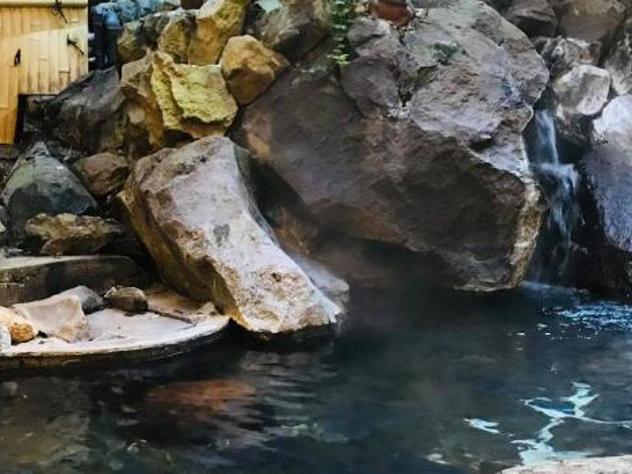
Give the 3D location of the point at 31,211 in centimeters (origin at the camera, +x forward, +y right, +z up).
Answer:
(742, -251, 23)

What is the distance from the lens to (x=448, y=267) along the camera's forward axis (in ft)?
26.0

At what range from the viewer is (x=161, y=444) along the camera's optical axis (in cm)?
456

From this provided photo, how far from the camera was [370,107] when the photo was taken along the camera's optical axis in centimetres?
776

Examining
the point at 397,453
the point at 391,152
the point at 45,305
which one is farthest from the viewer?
the point at 391,152

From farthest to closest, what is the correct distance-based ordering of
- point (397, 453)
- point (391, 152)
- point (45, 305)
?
point (391, 152) → point (45, 305) → point (397, 453)

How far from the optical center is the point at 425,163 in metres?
7.67

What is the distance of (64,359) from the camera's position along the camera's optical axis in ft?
18.3

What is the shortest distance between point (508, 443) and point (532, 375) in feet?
3.88

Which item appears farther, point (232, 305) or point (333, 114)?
point (333, 114)

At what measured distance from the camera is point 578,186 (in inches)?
346

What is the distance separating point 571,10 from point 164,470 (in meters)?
7.12

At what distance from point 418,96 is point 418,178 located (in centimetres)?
75

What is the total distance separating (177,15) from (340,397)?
13.8ft

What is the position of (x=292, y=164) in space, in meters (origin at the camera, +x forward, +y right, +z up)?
(7.75, -0.22, 0.64)

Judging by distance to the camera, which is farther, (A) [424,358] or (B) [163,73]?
(B) [163,73]

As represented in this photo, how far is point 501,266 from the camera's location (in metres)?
7.93

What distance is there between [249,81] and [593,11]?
390cm

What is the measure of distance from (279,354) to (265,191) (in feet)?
7.14

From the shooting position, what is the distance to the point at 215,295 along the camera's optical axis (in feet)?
21.7

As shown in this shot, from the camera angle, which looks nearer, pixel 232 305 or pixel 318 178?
pixel 232 305

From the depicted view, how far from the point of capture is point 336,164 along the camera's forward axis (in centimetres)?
775

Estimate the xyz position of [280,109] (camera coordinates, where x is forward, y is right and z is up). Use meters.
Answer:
(7.80, -0.33, 1.13)
